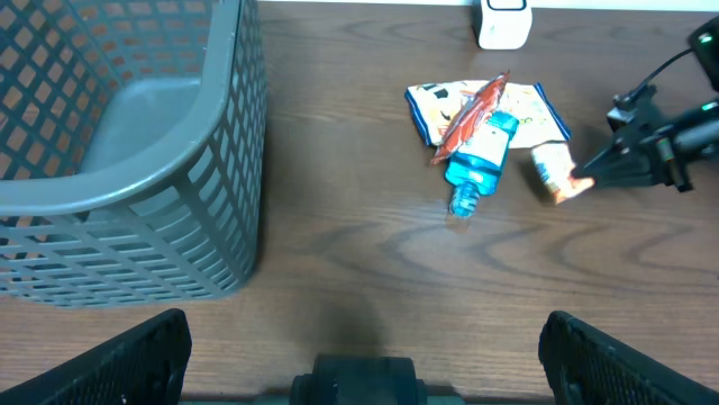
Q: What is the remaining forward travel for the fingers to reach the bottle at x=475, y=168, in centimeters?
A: 37.6
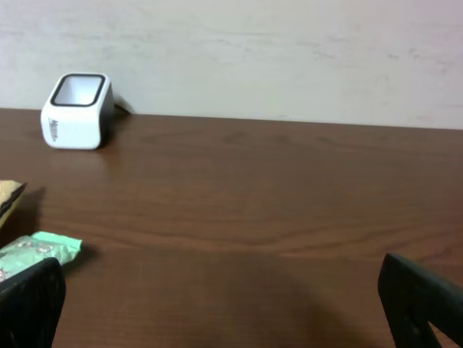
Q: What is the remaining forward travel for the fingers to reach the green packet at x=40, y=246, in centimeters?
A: 13.6
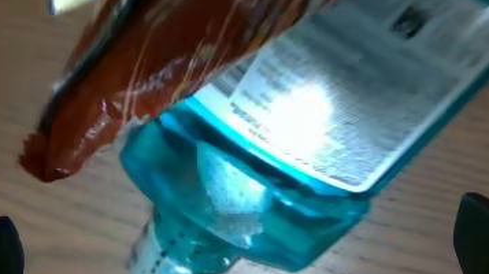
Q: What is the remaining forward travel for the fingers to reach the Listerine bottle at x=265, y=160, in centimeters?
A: 2.6
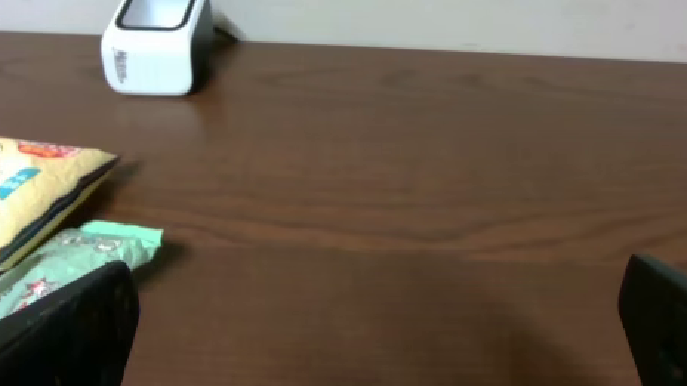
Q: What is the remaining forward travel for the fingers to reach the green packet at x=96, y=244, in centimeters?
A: 14.2
